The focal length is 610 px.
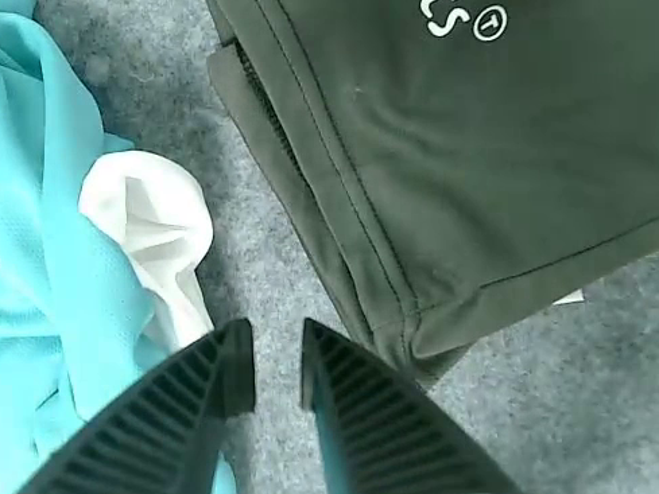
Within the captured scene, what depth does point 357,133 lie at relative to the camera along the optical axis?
0.748 feet

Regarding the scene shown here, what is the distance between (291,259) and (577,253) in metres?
0.105

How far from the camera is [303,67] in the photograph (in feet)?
0.715

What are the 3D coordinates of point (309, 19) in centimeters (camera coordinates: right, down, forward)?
(-0.7, -8.0, 21.4)

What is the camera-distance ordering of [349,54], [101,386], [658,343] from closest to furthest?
[101,386] < [349,54] < [658,343]

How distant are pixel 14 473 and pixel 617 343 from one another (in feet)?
0.751

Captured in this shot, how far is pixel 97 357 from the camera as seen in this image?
0.176 m

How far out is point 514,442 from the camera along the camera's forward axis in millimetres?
257

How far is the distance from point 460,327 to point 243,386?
120mm

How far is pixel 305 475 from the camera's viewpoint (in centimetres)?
26.1

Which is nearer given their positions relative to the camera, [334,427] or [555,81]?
[334,427]

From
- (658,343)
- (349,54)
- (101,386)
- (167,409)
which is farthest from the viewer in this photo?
(658,343)

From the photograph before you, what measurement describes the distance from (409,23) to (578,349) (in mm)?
141

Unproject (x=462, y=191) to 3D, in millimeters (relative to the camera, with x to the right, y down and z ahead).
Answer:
(50, -21, 231)

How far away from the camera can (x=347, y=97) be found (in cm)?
22.3

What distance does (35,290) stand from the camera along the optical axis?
0.596 feet

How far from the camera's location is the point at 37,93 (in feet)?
0.639

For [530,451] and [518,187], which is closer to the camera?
[518,187]

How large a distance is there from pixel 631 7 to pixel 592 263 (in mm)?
90

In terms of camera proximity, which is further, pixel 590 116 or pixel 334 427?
pixel 590 116

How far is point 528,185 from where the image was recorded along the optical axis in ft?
0.754

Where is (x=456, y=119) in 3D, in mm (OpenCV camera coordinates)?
(46, -47, 226)

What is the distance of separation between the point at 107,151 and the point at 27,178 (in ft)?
0.088
